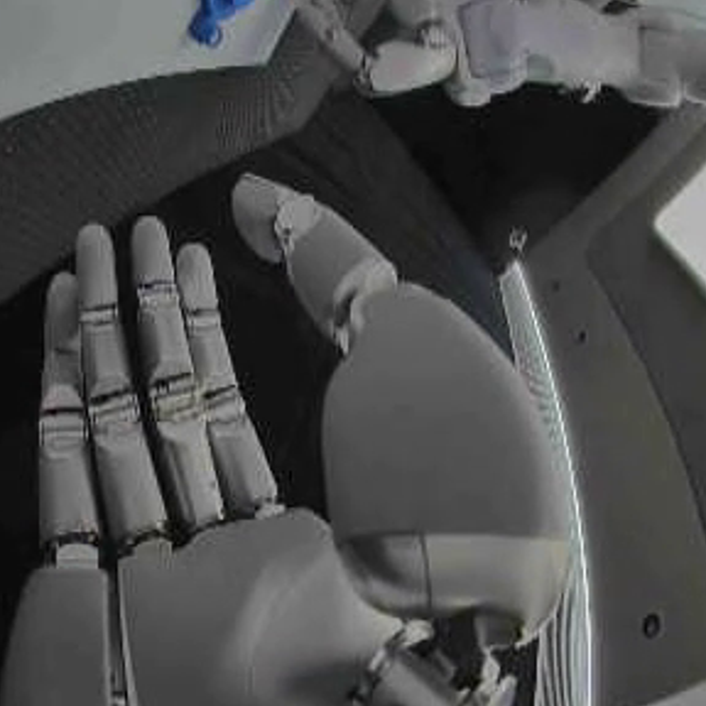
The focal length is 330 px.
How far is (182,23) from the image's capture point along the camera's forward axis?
0.526 ft

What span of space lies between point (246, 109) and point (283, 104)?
136 mm

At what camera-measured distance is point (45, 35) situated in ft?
0.253

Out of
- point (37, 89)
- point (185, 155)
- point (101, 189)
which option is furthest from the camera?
point (185, 155)

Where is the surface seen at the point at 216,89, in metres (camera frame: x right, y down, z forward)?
(-0.132, -0.217, 0.271)

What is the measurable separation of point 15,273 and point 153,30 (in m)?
0.178

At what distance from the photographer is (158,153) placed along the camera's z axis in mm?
253

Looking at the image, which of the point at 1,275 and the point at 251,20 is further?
the point at 251,20

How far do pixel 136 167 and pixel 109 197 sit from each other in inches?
1.32

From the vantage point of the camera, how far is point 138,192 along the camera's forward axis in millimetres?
264

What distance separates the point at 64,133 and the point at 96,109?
0.086 feet

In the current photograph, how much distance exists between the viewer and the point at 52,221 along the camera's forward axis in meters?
0.169

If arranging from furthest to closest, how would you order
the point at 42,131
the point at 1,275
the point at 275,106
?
the point at 275,106
the point at 1,275
the point at 42,131

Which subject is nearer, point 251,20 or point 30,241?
point 30,241

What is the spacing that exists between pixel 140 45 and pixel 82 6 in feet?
0.198

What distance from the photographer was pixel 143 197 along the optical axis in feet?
0.920

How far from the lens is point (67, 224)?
18.7 centimetres

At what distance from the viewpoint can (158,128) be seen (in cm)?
22.6

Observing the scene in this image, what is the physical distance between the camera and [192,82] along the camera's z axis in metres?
0.225

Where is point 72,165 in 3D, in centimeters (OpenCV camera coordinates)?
(-19.2, -10.4, 15.6)

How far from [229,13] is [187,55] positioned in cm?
4.4

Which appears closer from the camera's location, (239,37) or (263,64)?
(239,37)

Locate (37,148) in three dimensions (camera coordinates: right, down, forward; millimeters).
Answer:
(-182, -96, 117)
